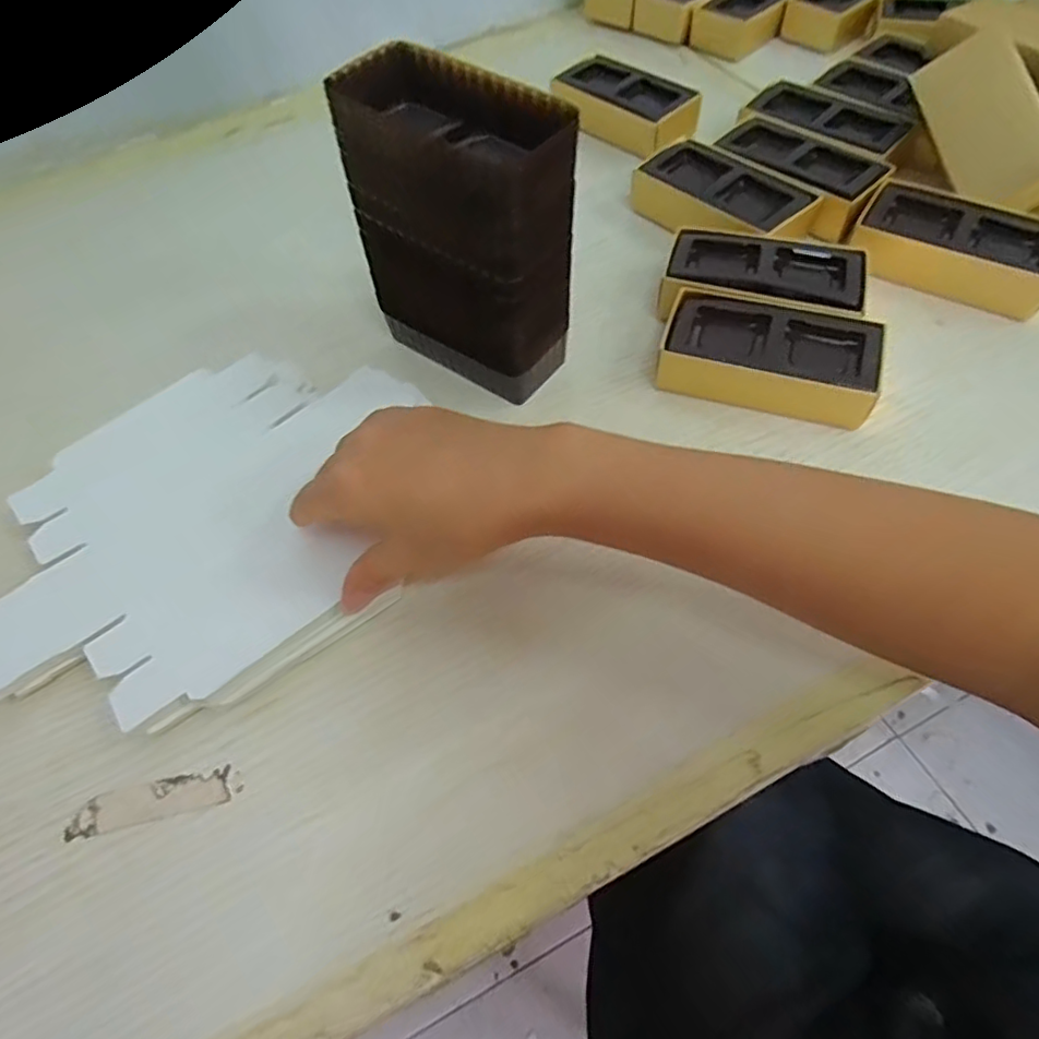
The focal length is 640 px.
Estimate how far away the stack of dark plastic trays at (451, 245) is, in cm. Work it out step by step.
Edges: (453, 57), (453, 372)
Real size ≈ 17.1 cm
Size in pixels = 372 - 57 = 315 px
Distance = focal length · real size / size in pixels = 640 · 17.1 / 315 = 34.7 cm
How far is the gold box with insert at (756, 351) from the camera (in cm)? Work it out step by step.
Edges: (662, 338), (880, 380)
Real size ≈ 12.7 cm
Size in pixels = √((880 - 662)² + (380 - 338)²) = 222 px
Distance = focal length · real size / size in pixels = 640 · 12.7 / 222 = 36.6 cm
